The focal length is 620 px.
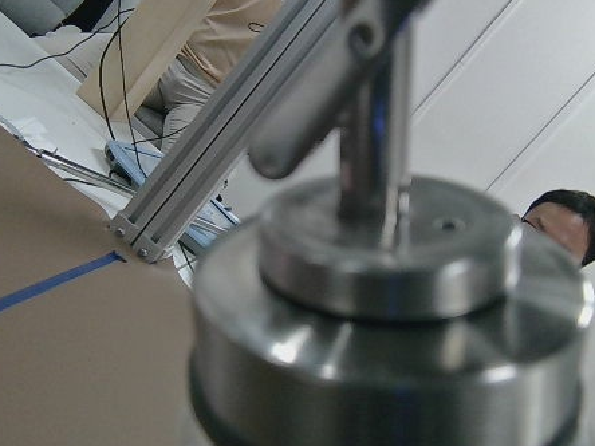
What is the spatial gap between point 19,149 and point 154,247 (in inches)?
7.49

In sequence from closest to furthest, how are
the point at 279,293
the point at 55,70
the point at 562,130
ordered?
1. the point at 279,293
2. the point at 55,70
3. the point at 562,130

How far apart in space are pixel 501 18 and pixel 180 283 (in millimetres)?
2111

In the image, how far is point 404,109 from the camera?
158mm

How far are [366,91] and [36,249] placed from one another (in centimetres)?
47.0

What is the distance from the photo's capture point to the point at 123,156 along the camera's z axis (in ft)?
3.660

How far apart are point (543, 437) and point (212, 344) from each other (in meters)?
0.087

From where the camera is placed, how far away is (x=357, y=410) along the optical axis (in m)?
0.138

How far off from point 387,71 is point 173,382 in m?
0.434

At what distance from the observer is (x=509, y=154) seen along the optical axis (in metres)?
2.468

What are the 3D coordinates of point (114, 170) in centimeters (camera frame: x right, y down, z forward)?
(-32.5, -9.3, 110.6)

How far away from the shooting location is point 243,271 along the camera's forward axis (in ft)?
0.557

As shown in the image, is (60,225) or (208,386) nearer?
(208,386)

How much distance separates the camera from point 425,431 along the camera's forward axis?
13.9cm

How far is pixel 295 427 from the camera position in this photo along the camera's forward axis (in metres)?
0.144

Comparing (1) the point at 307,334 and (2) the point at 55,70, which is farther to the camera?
(2) the point at 55,70

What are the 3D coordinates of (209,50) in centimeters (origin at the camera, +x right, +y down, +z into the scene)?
(-24.0, -47.3, 169.6)

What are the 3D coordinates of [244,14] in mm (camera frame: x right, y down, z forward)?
(-154, -610, 1808)

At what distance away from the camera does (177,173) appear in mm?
639

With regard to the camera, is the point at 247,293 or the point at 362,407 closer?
the point at 362,407

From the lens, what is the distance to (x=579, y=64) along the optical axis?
7.782ft

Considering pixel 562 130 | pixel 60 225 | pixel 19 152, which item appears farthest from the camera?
pixel 562 130

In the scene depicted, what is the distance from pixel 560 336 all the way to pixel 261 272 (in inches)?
3.07
